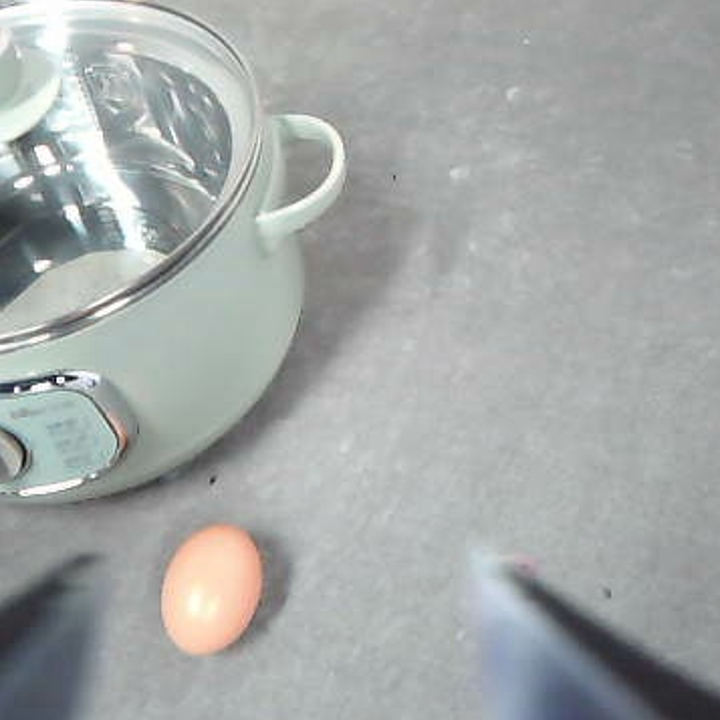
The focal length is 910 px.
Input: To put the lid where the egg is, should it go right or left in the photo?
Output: Right
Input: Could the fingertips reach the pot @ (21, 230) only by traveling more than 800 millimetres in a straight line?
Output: No
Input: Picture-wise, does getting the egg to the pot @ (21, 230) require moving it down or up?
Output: Up
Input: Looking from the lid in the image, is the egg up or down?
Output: Down
